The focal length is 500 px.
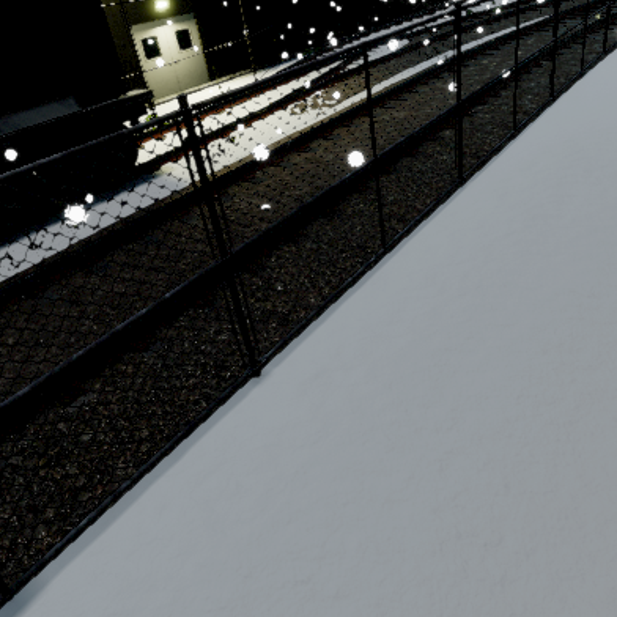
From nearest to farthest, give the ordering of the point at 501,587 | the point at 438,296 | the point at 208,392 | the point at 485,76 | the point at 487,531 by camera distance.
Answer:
the point at 501,587
the point at 487,531
the point at 208,392
the point at 438,296
the point at 485,76

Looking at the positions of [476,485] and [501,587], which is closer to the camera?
[501,587]

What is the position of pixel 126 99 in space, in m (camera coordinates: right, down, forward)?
(-3.01, -3.46, 7.89)

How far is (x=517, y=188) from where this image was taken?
20.6ft

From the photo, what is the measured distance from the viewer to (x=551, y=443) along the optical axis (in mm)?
3554

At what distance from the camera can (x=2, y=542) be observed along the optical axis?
122 inches

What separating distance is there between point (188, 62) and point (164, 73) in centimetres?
121

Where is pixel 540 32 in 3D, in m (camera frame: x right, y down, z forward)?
(7.12, -8.57, 15.21)

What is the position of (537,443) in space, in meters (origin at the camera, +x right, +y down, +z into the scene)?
(1.52, 0.88, 3.55)

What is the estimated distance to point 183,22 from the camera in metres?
17.4

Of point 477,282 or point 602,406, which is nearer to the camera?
point 602,406

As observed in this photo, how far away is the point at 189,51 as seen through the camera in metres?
17.9

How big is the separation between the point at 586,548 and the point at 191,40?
64.5 ft

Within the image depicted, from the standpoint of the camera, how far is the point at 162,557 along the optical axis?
2918 mm

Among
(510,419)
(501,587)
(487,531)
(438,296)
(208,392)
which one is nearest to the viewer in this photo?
(501,587)

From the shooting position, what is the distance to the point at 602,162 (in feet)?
22.1

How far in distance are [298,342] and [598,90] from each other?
861 cm

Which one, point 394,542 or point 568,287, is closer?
point 394,542

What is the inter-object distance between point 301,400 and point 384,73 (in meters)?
12.9

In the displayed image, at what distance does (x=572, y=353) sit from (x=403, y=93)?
868 cm

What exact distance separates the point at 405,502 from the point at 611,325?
2610 mm

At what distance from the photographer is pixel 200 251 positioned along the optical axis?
5926 mm

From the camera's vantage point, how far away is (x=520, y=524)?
3.13 metres
